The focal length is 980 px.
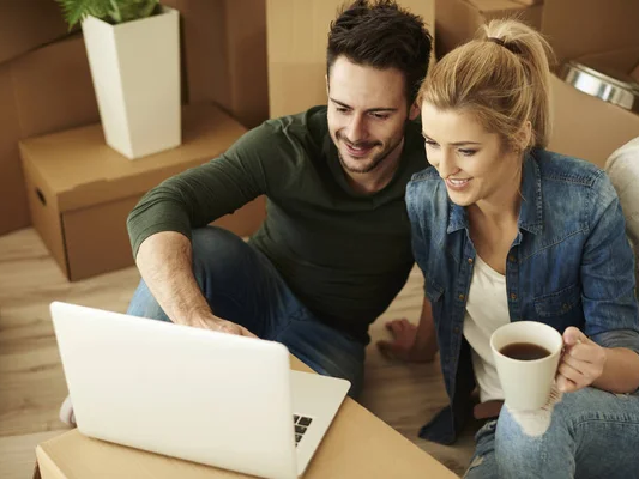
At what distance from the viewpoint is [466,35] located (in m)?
2.37

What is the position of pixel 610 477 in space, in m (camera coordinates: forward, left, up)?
(1.47, -0.44, -0.36)

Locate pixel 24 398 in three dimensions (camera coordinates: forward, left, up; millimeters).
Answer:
(2049, 617, -332)

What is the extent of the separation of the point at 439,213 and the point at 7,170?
1.39 meters

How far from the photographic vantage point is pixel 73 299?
236 cm

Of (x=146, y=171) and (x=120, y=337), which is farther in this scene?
(x=146, y=171)

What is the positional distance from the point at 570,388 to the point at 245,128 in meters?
1.56

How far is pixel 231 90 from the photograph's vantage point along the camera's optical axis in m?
2.71

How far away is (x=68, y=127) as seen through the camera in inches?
103

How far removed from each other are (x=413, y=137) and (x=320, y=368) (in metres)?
0.47

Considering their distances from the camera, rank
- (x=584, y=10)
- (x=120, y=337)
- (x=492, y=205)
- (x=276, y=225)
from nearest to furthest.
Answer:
(x=120, y=337)
(x=492, y=205)
(x=276, y=225)
(x=584, y=10)

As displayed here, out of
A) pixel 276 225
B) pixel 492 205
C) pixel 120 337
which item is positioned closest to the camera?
pixel 120 337

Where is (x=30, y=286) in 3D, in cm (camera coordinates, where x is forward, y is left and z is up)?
(241, 71, -12)

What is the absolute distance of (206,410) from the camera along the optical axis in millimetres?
1213

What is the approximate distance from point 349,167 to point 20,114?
116 cm

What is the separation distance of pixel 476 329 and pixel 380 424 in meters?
0.42

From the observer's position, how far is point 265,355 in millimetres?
1130

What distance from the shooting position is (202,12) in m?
2.66

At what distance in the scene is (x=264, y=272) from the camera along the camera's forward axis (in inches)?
74.4

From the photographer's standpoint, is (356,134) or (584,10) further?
(584,10)

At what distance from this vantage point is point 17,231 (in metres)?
2.64

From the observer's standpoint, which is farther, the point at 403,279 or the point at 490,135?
the point at 403,279

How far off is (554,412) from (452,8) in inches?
52.4
